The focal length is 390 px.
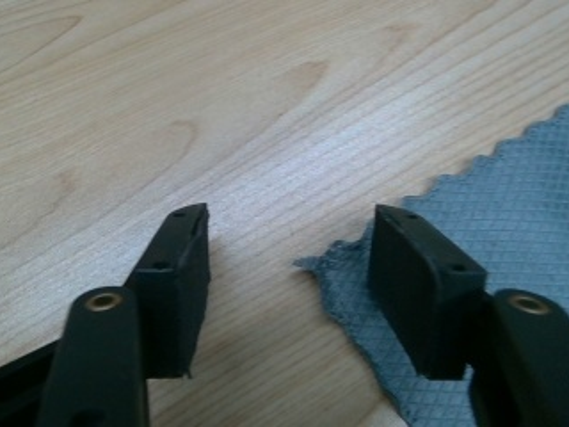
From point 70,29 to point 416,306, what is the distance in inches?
5.79

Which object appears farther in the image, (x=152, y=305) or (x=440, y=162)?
(x=440, y=162)

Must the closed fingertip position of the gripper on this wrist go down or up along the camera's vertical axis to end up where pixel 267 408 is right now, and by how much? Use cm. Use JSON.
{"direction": "down", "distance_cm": 4.2}

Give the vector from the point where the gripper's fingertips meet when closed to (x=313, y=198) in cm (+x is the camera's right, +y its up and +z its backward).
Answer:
(0.9, 1.2, -0.5)

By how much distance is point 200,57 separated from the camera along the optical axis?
13.4cm

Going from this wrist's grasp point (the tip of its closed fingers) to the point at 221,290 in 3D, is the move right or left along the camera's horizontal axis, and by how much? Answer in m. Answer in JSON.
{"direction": "left", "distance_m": 0.018}

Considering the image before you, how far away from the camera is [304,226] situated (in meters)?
0.116

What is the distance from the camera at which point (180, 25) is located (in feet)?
0.456

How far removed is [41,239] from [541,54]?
7.07 inches

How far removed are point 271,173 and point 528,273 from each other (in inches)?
3.14

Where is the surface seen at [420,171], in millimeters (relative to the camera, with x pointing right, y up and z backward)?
(42, 13, -125)

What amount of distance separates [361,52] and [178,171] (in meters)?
0.078

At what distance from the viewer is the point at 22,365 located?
0.195ft

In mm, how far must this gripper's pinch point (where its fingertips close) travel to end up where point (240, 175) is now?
25

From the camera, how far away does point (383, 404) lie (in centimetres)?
10.0

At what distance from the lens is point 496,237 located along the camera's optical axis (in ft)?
0.390

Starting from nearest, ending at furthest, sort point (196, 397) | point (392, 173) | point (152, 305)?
1. point (152, 305)
2. point (196, 397)
3. point (392, 173)

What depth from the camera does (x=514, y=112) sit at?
0.136 meters

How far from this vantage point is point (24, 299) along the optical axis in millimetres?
101

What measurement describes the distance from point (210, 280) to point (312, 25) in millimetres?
100

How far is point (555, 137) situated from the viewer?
0.433 ft

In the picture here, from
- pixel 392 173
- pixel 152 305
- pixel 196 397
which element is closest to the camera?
pixel 152 305

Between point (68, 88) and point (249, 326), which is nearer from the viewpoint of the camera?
point (249, 326)

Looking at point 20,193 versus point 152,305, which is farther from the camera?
point 20,193

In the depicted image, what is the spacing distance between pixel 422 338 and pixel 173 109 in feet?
0.329

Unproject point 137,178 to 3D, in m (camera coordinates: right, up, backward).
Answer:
(-0.046, 0.011, -0.117)

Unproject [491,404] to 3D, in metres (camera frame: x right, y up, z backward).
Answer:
(0.033, -0.031, -0.065)
